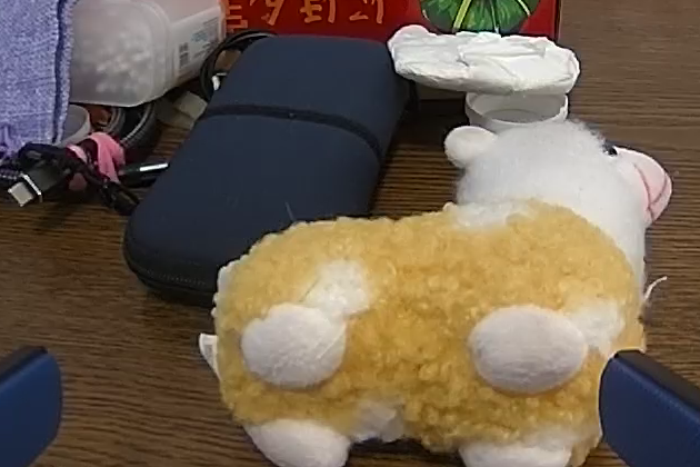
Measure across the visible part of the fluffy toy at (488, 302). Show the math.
Actual size ≈ 9.6 cm
Edge pixels: (218, 285), (640, 312)
Size in the image = sqrt((640 - 218)^2 + (312 - 285)^2) = 423 px
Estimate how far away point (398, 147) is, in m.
0.33
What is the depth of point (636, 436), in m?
0.12
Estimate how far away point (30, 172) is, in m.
0.29
